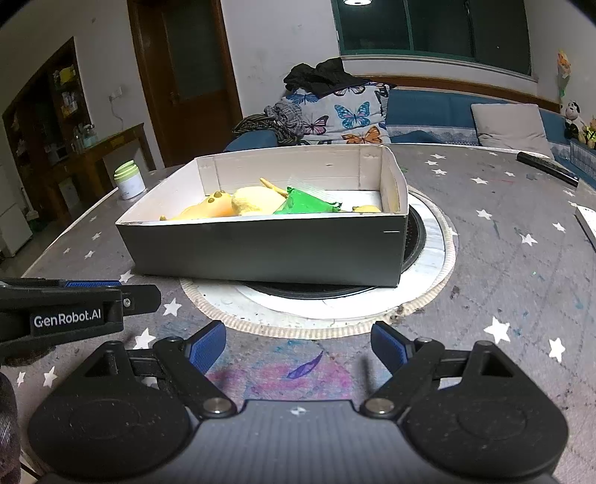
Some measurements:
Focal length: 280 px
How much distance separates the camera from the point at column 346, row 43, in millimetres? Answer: Roughly 1919 millimetres from the viewpoint.
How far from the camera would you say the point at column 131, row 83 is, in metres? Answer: 1.773 metres.
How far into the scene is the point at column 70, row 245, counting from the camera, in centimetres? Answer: Approximately 41.2 centimetres.
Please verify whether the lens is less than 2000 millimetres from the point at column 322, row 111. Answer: yes
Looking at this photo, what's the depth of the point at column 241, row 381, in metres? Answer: That's 0.173 metres.
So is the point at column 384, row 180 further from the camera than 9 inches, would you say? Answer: yes
